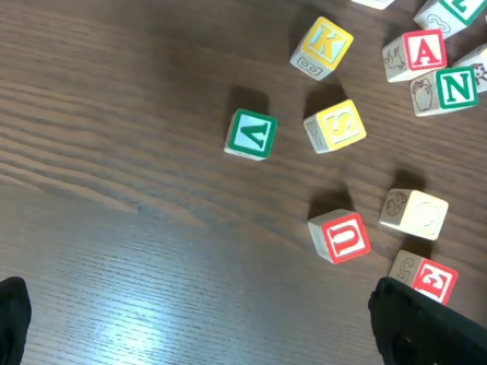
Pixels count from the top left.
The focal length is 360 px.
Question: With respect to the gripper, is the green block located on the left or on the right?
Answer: Right

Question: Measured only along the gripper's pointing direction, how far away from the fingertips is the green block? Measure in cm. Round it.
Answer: Approximately 17 centimetres

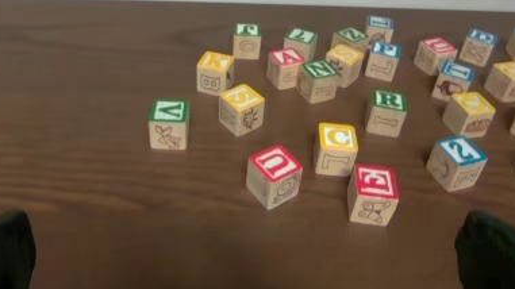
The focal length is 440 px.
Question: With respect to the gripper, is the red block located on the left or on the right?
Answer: Right

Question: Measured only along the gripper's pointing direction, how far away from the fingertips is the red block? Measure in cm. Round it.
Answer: Approximately 17 centimetres

